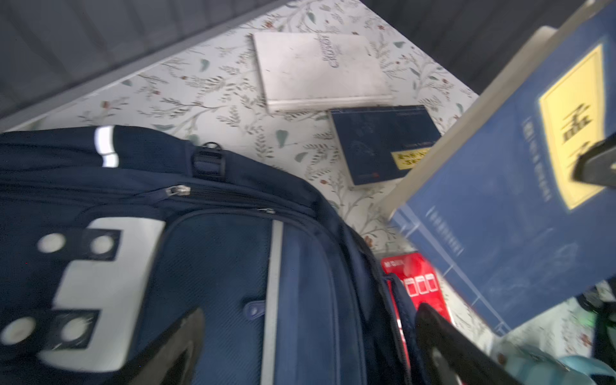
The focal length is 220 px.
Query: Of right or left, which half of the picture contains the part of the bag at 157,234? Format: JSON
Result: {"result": "left"}
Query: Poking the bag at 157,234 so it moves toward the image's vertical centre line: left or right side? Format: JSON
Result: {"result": "left"}
